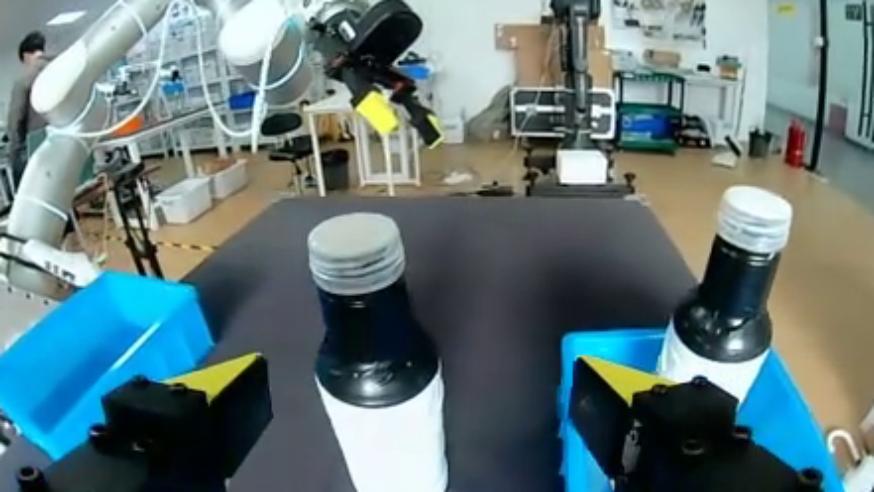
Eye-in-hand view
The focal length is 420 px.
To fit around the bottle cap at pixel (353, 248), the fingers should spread 3.8 cm.
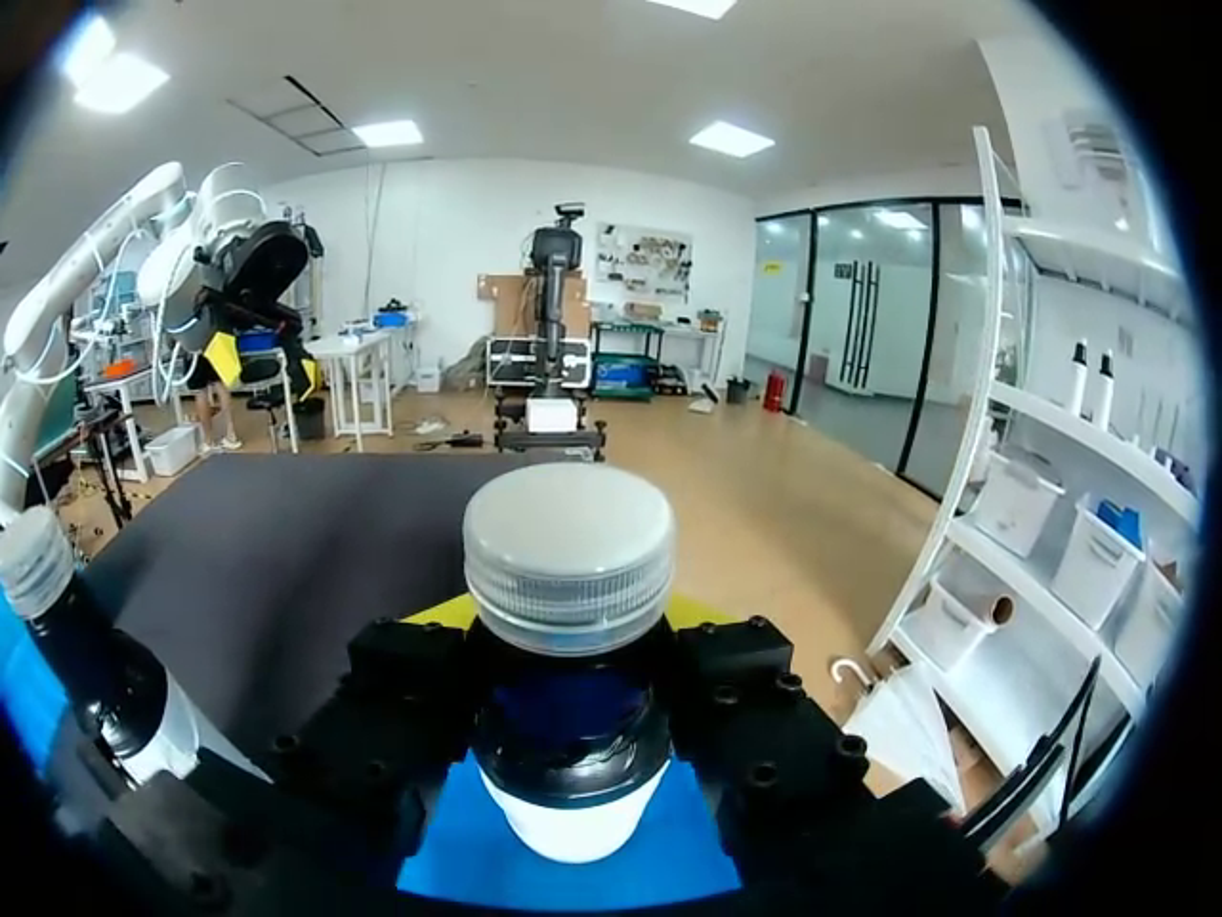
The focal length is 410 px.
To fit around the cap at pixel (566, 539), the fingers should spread 4.2 cm.
